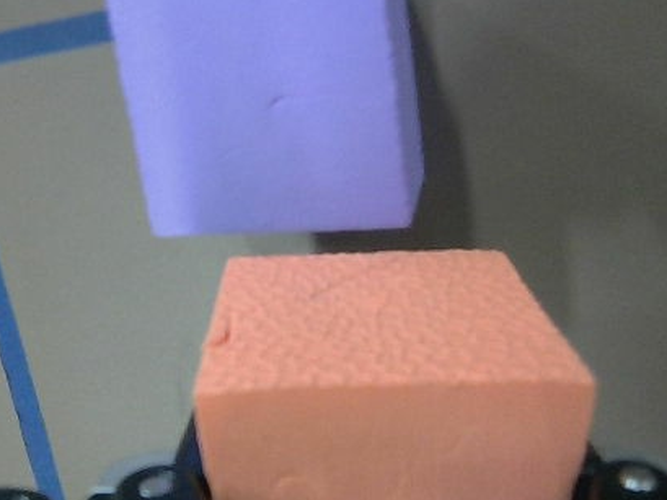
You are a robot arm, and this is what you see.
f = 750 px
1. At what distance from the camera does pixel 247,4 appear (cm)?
I'd say 14.8 centimetres.
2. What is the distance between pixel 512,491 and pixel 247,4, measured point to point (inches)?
4.0 inches or so.
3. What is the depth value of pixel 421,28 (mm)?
It's 200 millimetres away.
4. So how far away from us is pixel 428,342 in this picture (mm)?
Close to 119 millimetres.
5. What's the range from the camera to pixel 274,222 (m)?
Estimated at 0.158 metres.
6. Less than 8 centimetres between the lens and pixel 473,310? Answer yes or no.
no
